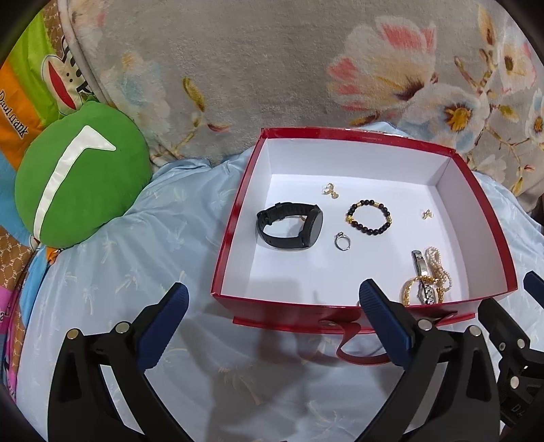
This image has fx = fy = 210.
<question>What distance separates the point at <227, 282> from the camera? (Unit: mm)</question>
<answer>171 mm.</answer>
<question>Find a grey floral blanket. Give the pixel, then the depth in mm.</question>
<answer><272, 68>, 248 mm</answer>
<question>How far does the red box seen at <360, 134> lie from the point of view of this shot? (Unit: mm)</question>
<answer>263 mm.</answer>
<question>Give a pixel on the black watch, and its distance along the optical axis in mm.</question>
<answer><292, 226>, 277 mm</answer>
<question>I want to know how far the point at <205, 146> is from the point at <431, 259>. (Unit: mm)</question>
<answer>433 mm.</answer>
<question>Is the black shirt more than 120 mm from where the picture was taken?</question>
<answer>I'd need a view that shows the black shirt, and this one doesn't.</answer>
